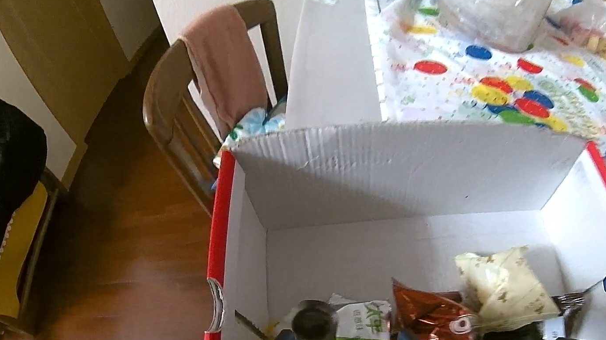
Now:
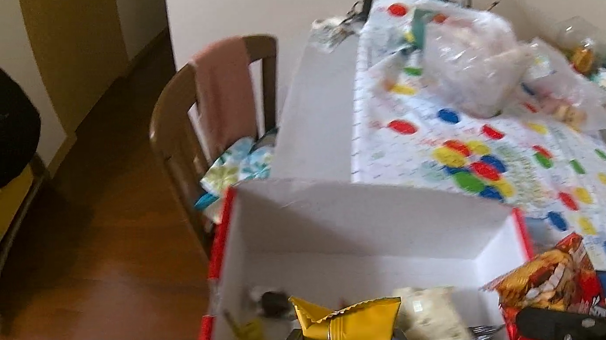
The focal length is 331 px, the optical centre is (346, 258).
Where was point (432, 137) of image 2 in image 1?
[466, 75]
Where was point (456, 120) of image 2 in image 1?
[488, 55]
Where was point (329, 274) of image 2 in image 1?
[372, 246]
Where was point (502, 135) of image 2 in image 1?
[540, 69]
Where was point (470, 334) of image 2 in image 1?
[556, 306]
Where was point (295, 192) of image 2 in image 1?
[313, 146]
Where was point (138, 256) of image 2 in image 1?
[166, 252]
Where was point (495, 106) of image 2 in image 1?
[527, 39]
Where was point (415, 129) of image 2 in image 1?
[445, 68]
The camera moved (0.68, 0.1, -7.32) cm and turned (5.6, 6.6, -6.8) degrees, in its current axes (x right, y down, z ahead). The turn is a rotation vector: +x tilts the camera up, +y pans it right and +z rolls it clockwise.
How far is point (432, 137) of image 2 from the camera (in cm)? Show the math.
In image 1: (466, 75)
Lens distortion: too large to triangulate
Estimated depth ≈ 50.1 cm
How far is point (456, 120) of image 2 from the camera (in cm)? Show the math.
In image 1: (488, 55)
Lens distortion: too large to triangulate
Estimated depth ≈ 53.8 cm
